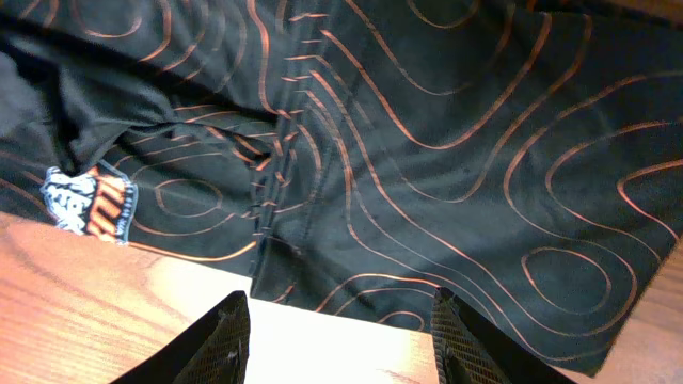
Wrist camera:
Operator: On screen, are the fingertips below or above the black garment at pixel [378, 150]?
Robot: below
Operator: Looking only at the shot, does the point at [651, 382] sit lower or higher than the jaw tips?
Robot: lower
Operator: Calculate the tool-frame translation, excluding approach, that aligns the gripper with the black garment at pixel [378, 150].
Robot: right: 19 mm, up: 17 mm
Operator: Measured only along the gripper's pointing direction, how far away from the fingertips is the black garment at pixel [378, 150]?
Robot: roughly 94 mm
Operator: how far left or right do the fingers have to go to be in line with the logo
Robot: left: 146 mm
